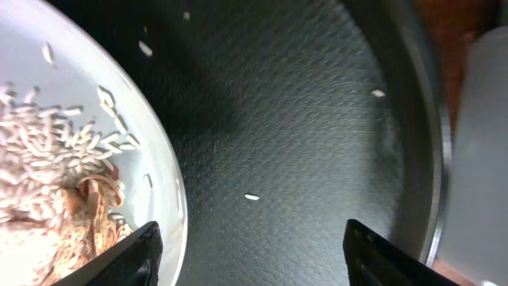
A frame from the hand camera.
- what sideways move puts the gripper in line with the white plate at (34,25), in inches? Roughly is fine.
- 3 in left, more or less.
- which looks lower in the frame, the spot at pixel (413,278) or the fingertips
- The spot at pixel (413,278) is lower in the frame.
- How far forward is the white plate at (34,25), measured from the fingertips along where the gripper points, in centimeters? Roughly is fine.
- Something like 3 cm.
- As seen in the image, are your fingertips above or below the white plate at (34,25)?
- The fingertips appear below the white plate at (34,25) in the image.
